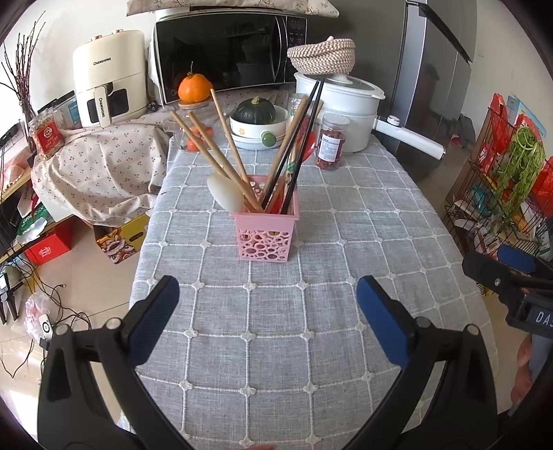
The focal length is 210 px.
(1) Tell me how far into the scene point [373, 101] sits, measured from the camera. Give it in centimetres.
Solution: approximately 39 cm
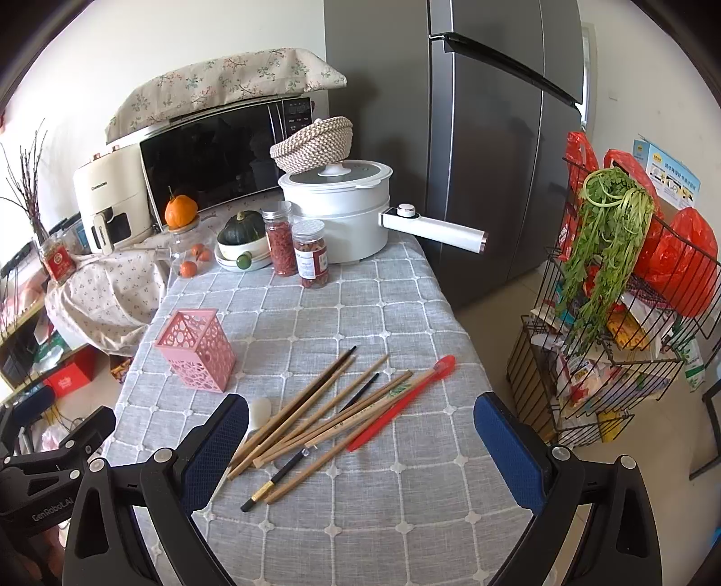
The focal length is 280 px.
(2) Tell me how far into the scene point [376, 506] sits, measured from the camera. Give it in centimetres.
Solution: approximately 24 cm
